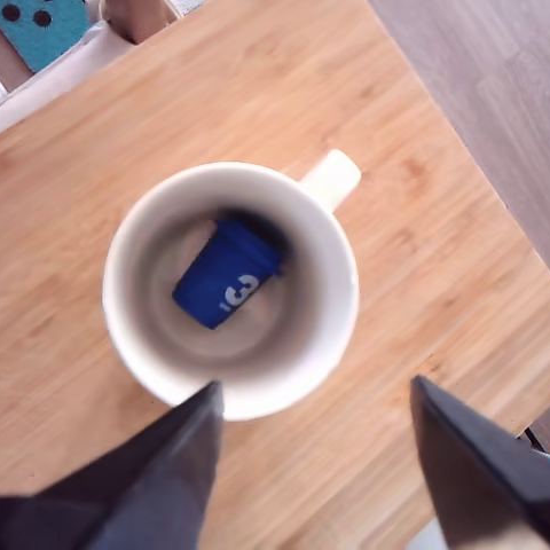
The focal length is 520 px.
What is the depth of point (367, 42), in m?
0.275
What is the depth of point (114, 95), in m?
0.242
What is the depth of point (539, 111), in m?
1.245
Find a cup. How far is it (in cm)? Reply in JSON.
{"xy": [276, 348], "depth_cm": 22.5}
